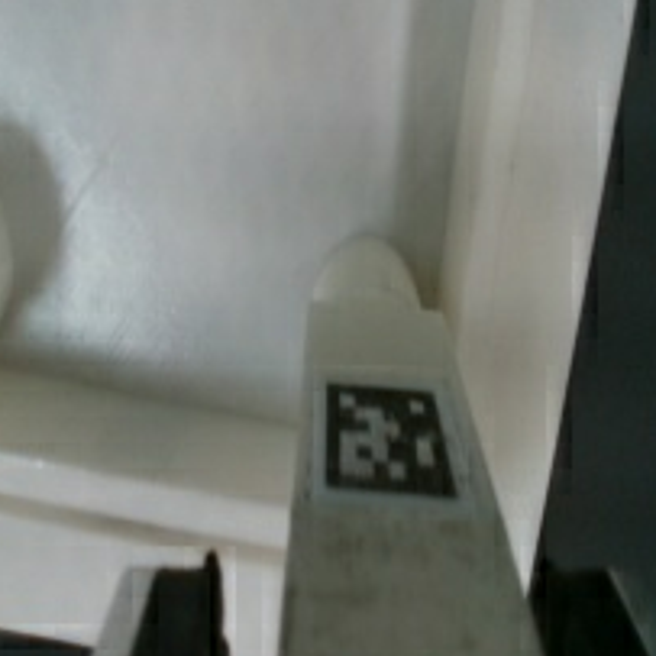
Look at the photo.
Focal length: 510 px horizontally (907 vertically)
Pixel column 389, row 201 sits 14 cm from the camera.
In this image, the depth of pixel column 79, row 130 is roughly 13 cm.
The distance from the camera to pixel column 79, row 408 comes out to 14 cm.
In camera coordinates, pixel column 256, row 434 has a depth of 14 cm.
